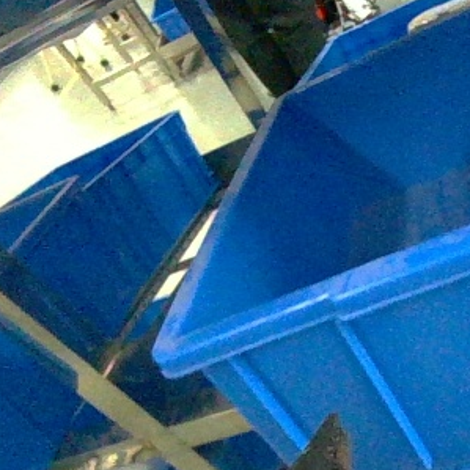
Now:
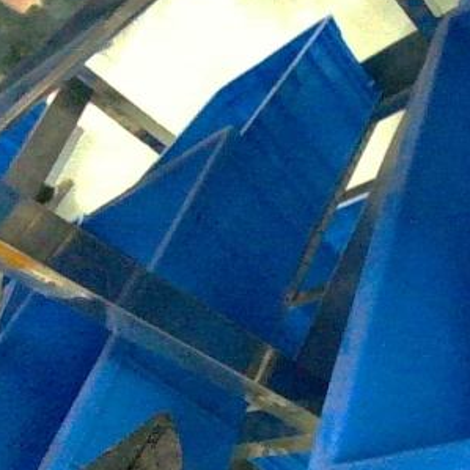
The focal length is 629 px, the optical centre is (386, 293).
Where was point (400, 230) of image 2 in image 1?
[235, 215]
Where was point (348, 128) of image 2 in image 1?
[186, 205]
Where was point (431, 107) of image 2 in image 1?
[264, 148]
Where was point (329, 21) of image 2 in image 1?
[175, 115]
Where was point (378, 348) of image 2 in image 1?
[213, 282]
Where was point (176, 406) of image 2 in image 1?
out of view
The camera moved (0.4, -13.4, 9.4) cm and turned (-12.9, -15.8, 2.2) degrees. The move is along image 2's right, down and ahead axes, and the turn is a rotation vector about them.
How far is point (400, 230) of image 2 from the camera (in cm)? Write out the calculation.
Match in image 1: (235, 215)
Lens distortion: small
Corrected for the turn = (235, 215) rotated by (12.9, 15.8, -2.2) degrees = (403, 71)
Disparity in y = 71 − 230 = -159 px
Pixels from centre = 71 − 293 = -222 px
Depth = (focal length × move down − pixels from centre × move ahead) / disparity = (629 × (-13.4) − (-222) × 9.4) / (-159) = (-8428.6 − (-2086.8)) / (-159) = -6341.8 / (-159) = 39.9 cm
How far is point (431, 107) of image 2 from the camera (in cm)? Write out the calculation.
Match in image 1: (264, 148)
Lens distortion: small
Corrected for the turn = (264, 148) rotated by (12.9, 15.8, -2.2) degrees = (428, -7)
Disparity in y = -7 − 107 = -114 px
Pixels from centre = -7 − 293 = -300 px
Depth = (focal length × move down − pixels from centre × move ahead) / disparity = (629 × (-13.4) − (-300) × 9.4) / (-114) = (-8428.6 − (-2820)) / (-114) = -5608.6 / (-114) = 49.2 cm
